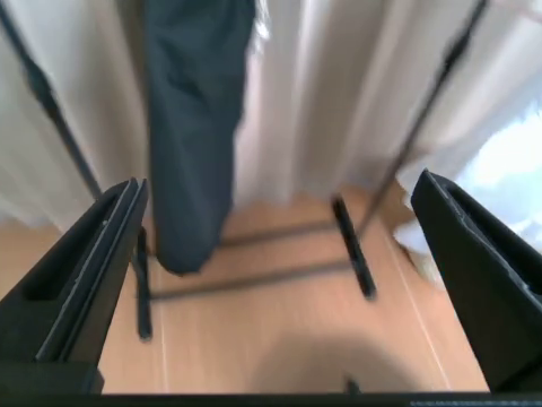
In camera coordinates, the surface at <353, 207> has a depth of 147.0 cm.
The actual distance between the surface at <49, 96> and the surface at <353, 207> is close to 113.6 cm.
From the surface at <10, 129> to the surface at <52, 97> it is 45.6 cm.
